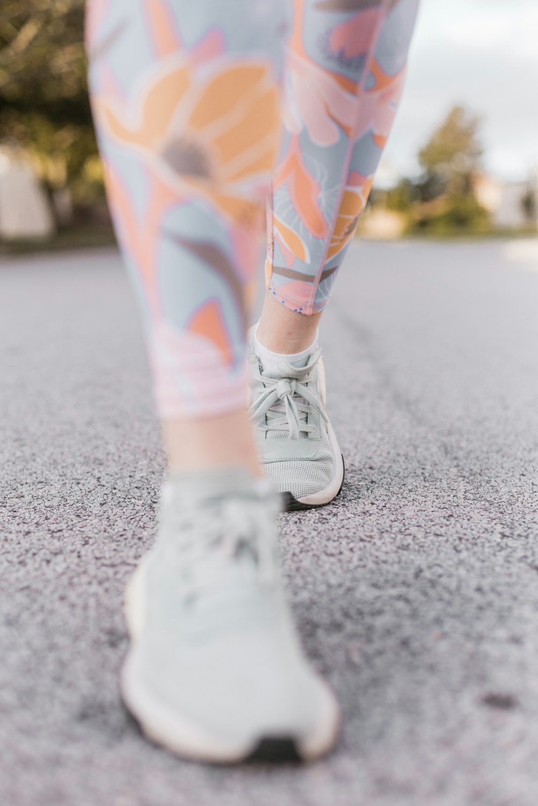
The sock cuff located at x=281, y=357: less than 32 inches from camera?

no

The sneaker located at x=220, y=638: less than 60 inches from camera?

yes

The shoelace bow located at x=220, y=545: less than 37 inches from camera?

yes

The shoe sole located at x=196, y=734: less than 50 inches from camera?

yes

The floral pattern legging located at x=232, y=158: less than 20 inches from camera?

no

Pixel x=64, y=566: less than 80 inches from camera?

yes

